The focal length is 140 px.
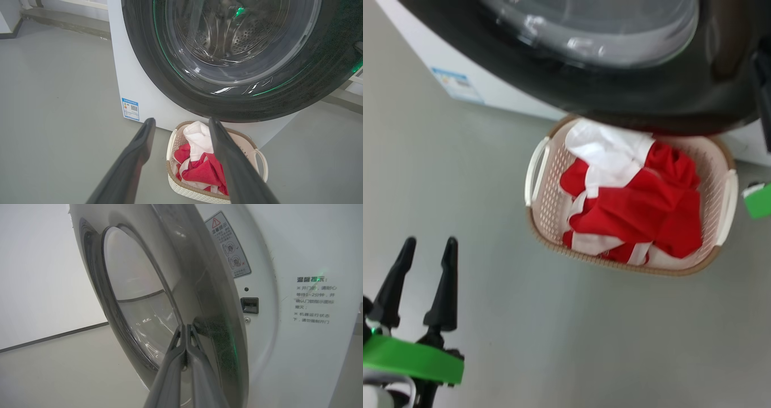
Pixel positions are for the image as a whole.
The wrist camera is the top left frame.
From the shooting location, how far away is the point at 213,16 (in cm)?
35.2

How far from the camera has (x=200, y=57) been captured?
410 millimetres

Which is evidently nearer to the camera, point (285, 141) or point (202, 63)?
point (202, 63)

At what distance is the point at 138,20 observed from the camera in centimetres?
31.1

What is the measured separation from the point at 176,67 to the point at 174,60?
0.060 ft

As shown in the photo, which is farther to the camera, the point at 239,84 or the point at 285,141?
the point at 285,141

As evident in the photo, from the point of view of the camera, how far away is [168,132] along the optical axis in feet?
1.960

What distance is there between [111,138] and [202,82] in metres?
0.424

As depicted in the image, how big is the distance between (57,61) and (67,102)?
409 millimetres

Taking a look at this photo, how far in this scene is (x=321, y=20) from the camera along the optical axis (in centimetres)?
24.6

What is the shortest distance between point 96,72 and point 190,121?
0.675 metres

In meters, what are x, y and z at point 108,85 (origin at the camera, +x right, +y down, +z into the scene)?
(-0.399, -0.069, 0.758)

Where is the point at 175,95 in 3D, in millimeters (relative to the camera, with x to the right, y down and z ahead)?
(-16, -8, 415)

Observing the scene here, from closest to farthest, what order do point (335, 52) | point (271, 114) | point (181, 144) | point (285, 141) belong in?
point (335, 52) < point (271, 114) < point (181, 144) < point (285, 141)

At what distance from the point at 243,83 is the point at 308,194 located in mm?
535

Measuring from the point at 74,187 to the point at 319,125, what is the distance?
1271 millimetres

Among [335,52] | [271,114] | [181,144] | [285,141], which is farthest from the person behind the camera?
[285,141]

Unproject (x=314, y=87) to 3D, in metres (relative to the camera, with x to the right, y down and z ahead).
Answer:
(0.302, -0.025, 0.302)

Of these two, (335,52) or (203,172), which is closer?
(335,52)

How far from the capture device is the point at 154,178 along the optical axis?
464 mm

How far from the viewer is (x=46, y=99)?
62.3cm

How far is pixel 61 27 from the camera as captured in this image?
1112 mm

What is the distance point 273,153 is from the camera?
619 mm
